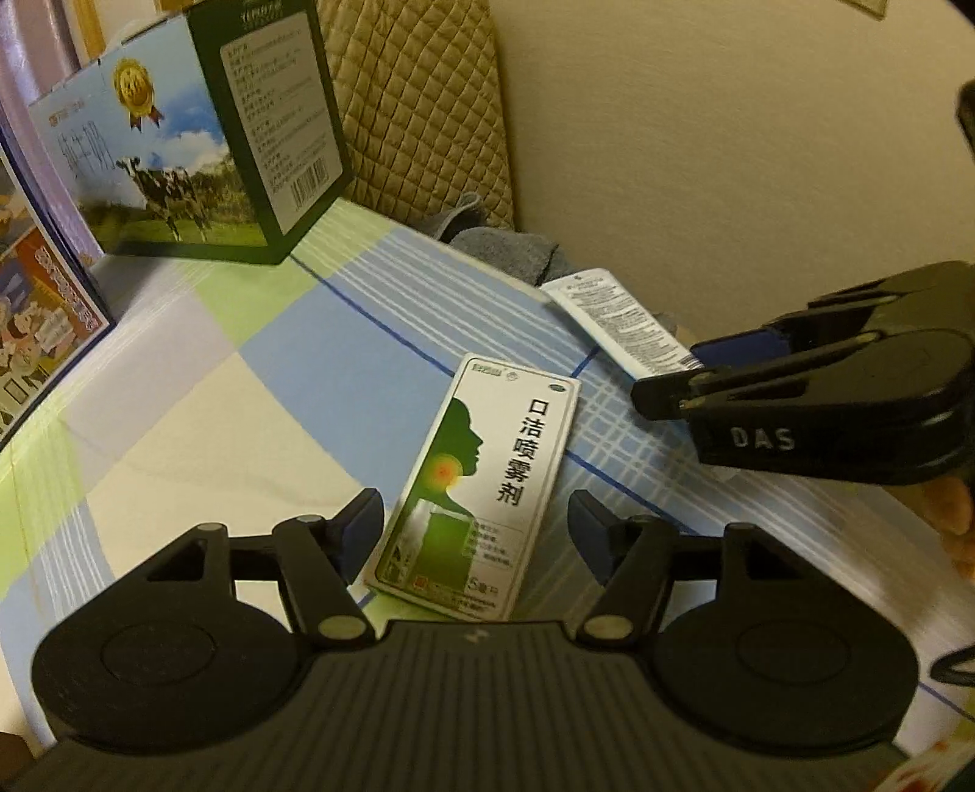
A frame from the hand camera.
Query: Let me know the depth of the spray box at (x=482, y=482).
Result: Its depth is about 0.194m.
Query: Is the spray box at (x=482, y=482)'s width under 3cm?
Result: No.
